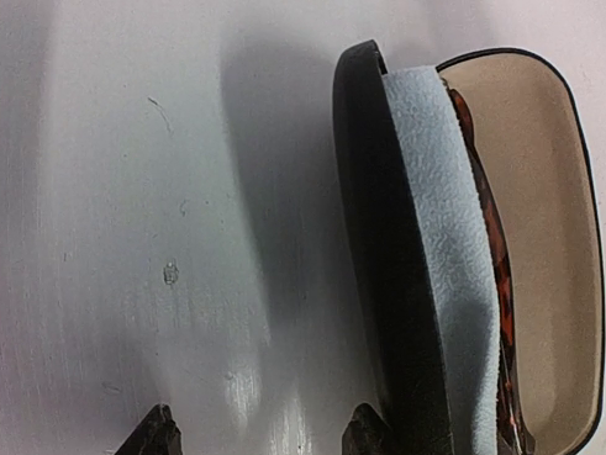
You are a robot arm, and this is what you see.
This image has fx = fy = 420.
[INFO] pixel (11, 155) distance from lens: 7.9 cm
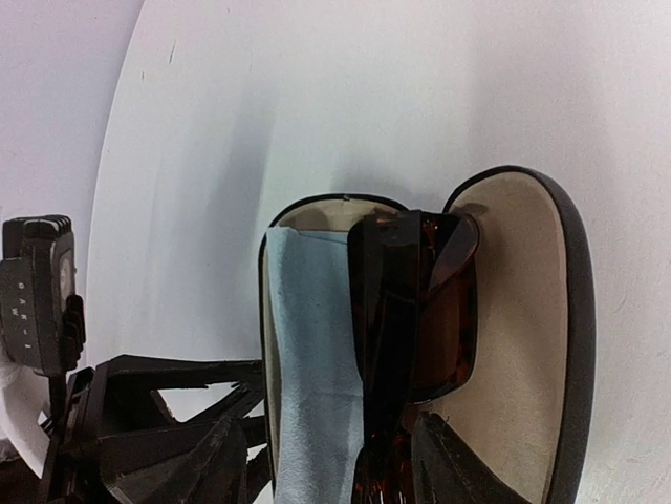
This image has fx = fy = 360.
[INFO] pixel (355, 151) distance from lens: 15.4 cm
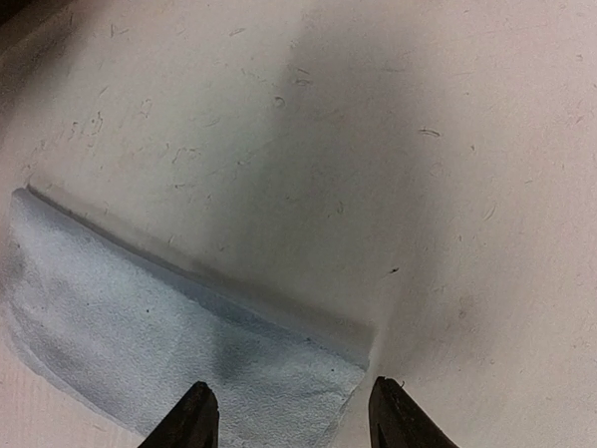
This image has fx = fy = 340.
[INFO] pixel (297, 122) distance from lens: 10.1 cm
